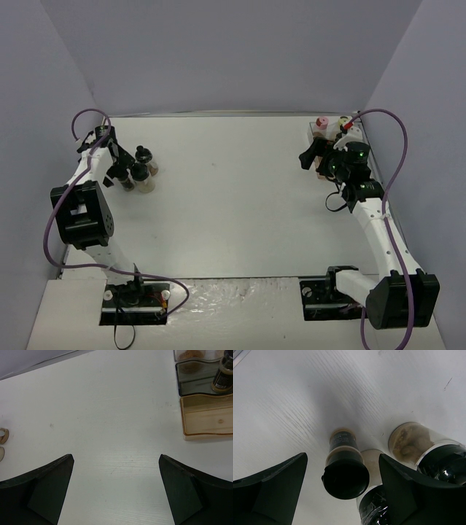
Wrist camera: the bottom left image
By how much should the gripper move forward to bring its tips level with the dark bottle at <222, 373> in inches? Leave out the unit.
7.0
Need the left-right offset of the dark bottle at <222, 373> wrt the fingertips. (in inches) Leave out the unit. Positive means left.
-7.7
